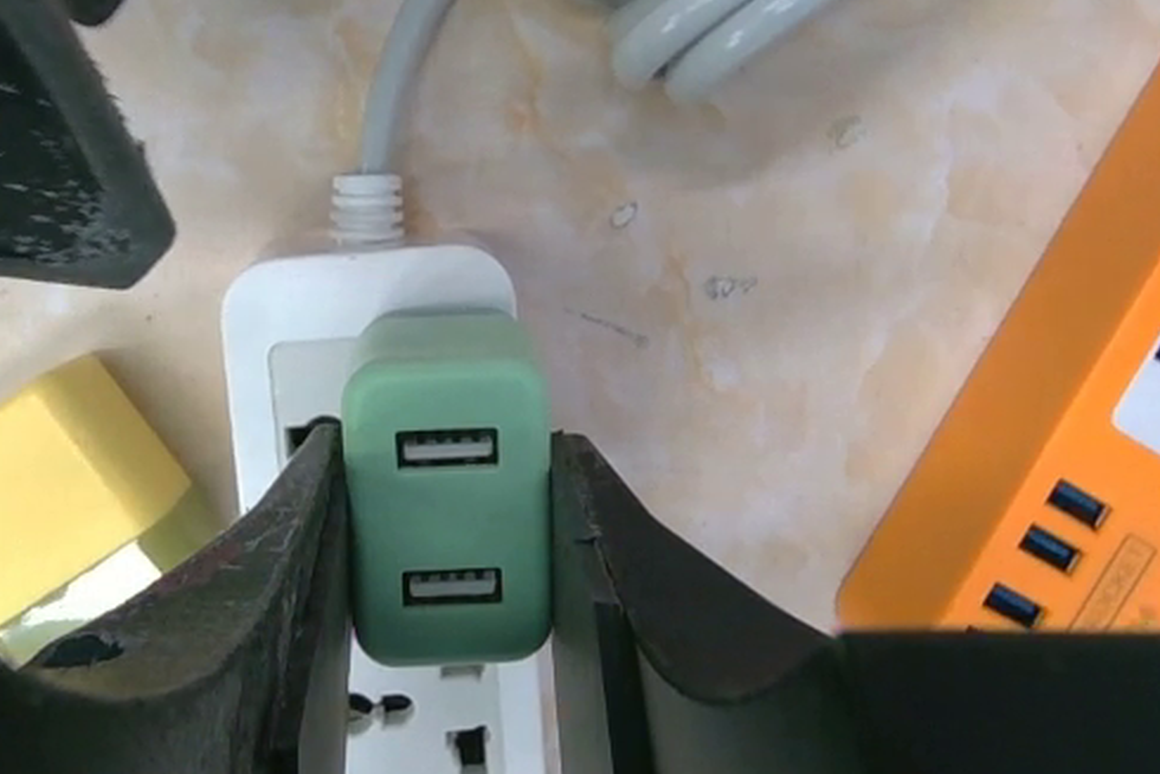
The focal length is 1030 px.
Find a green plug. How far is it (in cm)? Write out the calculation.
Location: (441, 398)
Endpoints: (350, 489), (549, 487)
Size in pixels = sqrt((549 - 350)^2 + (489 - 487)^2) = 199 px
Real size ≈ 2.4 cm
Depth = focal length * real size / size in pixels = 1030 * 2.4 / 199 = 12.4 cm
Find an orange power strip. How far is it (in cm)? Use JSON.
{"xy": [1049, 533], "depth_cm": 18.4}
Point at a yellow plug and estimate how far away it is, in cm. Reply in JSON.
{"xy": [46, 514], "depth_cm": 17.1}
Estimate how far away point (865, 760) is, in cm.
3.6
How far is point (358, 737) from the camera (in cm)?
17.7
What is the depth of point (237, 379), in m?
0.167
